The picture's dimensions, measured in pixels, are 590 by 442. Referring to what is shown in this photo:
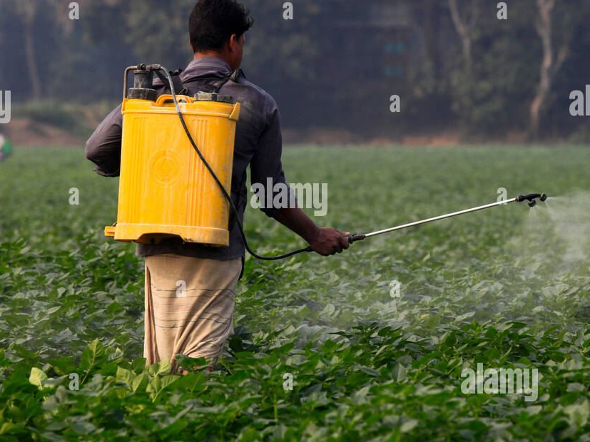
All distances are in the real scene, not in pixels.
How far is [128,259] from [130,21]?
50.4 m

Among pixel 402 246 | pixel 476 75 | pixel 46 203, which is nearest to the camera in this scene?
pixel 402 246

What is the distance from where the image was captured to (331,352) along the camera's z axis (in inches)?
191

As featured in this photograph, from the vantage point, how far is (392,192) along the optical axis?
847 inches

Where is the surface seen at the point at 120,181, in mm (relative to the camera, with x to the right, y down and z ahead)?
(-796, -181, 4626)

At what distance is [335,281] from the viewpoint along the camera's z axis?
7.67 meters

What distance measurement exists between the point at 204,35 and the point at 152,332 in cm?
151

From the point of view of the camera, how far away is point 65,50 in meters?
70.3

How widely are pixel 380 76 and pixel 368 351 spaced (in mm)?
56589

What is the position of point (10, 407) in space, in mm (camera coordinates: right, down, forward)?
(-1198, 785, 4248)

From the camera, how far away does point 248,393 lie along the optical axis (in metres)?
4.43

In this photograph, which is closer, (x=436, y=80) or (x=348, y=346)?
(x=348, y=346)

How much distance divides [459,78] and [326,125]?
8426 millimetres

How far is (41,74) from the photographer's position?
70867 millimetres

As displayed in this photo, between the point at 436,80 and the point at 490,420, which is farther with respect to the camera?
the point at 436,80

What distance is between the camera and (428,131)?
6013 cm

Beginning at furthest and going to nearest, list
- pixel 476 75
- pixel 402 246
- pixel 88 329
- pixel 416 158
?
pixel 476 75 > pixel 416 158 > pixel 402 246 > pixel 88 329

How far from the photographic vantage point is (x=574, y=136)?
180ft

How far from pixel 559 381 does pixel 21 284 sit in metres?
4.40

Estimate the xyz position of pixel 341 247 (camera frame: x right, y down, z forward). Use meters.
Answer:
(0.24, 0.14, 5.15)

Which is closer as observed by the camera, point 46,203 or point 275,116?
point 275,116

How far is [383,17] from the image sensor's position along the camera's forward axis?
2346 inches

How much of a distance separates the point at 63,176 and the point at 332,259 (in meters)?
18.4
